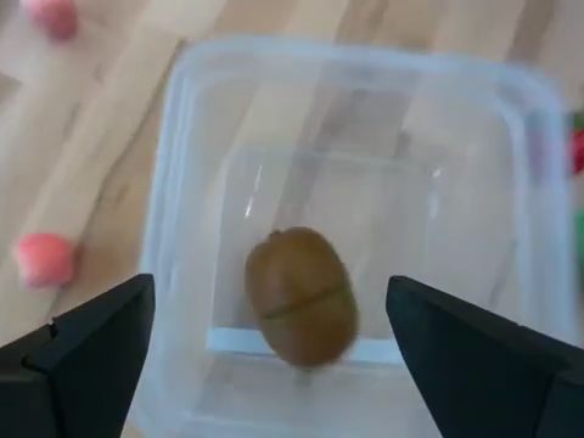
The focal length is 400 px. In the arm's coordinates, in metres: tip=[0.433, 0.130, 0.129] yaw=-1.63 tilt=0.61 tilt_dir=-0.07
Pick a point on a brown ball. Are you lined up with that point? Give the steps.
Brown ball: pixel (301, 296)
Where the gripper would land if lowered vertically: (259, 305)
Offset right in the image ≈ 0.018 m
Offset up in the image ≈ 0.003 m
Image right, in the arm's axes = (cos(yaw), sin(yaw)) = (cos(-1.63), sin(-1.63)) = (-0.059, -0.998)
Image up, in the arm's axes = (-sin(yaw), cos(yaw)) = (0.998, -0.059)
Move = offset right · image right + offset up · image up = 0.018 · (-0.059, -0.998) + 0.003 · (0.998, -0.059) = (0.002, -0.018) m
Goal = tip + move = (0.433, 0.130) + (0.002, -0.018) = (0.435, 0.112) m
Length of the move = √(0.002² + (-0.018)²) = 0.018 m
Lined up (within 0.02 m)? 0.018 < 0.02, so yes
